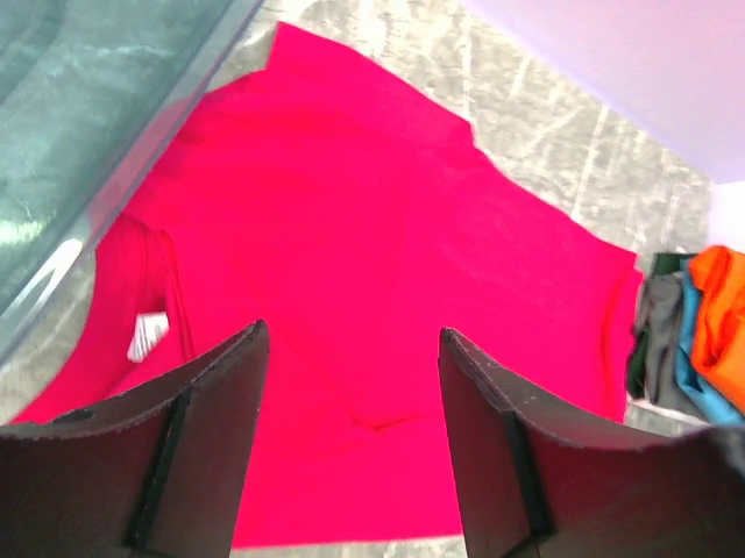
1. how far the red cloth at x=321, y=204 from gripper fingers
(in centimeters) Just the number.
21
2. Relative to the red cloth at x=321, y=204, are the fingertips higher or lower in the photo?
lower
